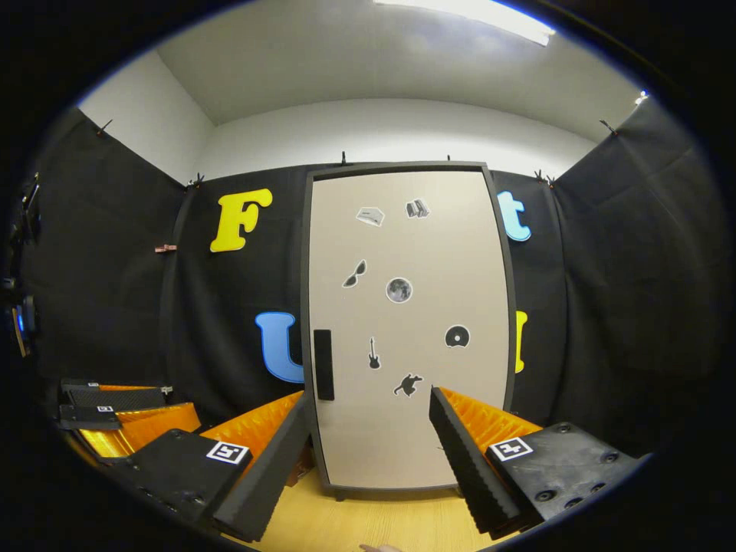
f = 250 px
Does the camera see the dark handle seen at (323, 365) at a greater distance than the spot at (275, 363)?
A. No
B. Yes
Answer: A. No
